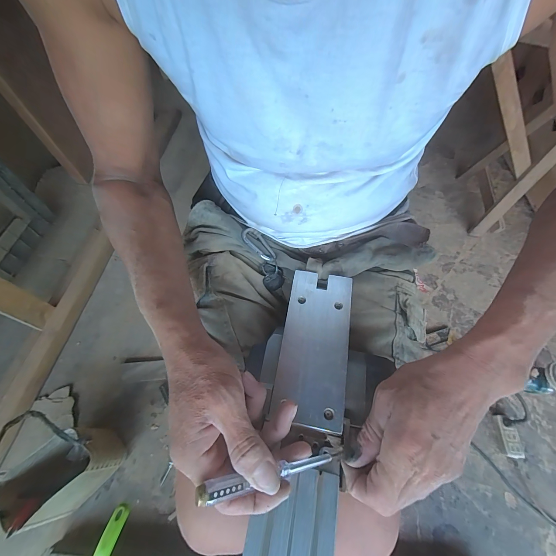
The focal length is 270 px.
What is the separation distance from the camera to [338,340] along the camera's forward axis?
0.309 m

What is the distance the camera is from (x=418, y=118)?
9.86 inches

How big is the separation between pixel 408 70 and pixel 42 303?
101.3cm

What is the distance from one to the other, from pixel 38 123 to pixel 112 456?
115.0 cm

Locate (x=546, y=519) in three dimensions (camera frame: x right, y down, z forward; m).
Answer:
(0.662, 0.596, 0.662)

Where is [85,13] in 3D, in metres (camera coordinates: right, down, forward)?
(-0.145, -0.198, 0.201)

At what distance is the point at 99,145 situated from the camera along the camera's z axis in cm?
30.1

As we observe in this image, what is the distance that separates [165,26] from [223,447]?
0.328 metres

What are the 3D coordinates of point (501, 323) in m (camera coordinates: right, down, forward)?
(0.204, 0.041, 0.245)

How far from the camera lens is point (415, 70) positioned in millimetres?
206

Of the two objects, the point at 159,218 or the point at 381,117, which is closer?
the point at 381,117

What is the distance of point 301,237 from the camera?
0.380m

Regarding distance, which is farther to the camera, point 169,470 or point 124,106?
point 169,470

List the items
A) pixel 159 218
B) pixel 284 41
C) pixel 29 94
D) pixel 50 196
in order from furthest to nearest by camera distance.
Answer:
pixel 50 196 > pixel 29 94 > pixel 159 218 > pixel 284 41

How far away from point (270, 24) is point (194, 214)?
10.02 inches

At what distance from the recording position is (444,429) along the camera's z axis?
8.69 inches

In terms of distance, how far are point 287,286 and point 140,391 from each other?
610 millimetres

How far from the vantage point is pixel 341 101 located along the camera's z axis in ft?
0.737

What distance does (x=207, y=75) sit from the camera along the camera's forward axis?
224 millimetres

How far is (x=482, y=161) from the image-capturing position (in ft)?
3.969

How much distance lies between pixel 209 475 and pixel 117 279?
0.914 meters

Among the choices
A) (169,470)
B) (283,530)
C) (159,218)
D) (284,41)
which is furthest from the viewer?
(169,470)
